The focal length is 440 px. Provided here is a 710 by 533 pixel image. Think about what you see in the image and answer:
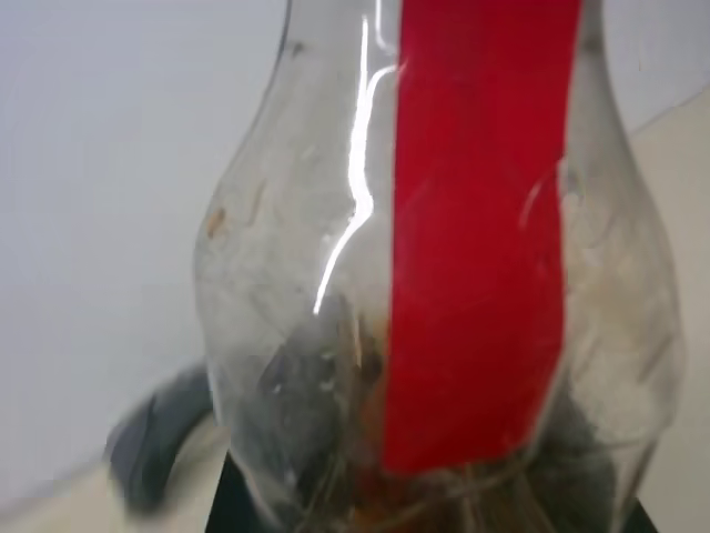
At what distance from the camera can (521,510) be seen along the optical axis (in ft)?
0.286

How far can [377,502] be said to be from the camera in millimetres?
79

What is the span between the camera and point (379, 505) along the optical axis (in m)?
0.081
